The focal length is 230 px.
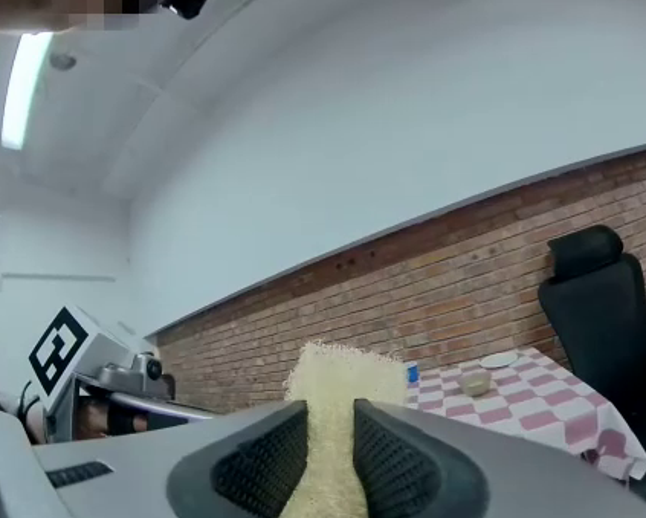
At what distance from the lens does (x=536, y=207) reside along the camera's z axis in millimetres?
840

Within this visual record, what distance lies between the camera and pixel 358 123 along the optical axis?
3.793 feet

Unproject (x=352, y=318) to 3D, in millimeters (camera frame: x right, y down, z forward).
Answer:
(156, 319, 1203)

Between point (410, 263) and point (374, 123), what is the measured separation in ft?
2.45

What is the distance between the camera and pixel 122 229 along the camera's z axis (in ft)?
8.35

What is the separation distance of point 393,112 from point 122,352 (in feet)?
4.42

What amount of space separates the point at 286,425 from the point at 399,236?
114.8 centimetres

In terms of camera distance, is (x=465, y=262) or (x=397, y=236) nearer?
(x=465, y=262)

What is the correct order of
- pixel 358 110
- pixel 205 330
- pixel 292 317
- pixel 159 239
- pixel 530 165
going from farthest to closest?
pixel 159 239 → pixel 205 330 → pixel 292 317 → pixel 358 110 → pixel 530 165

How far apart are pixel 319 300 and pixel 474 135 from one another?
1147mm

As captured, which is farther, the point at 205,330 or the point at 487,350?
the point at 205,330

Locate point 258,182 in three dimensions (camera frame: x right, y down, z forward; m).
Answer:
(-0.408, -0.492, 1.435)

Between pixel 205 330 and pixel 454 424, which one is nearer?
pixel 454 424

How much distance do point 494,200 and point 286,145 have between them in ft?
3.89

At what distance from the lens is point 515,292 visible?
848 millimetres

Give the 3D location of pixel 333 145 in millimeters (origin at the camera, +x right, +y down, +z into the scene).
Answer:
(56, -615, 1206)

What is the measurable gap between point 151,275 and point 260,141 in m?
1.75

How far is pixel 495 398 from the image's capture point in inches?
20.48

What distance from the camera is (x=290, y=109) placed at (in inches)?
54.71

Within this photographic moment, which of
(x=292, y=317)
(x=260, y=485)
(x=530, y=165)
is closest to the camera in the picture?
(x=260, y=485)

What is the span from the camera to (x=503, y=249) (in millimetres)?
898

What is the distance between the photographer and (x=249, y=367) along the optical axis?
59.64 inches

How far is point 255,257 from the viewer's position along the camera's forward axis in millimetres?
1380
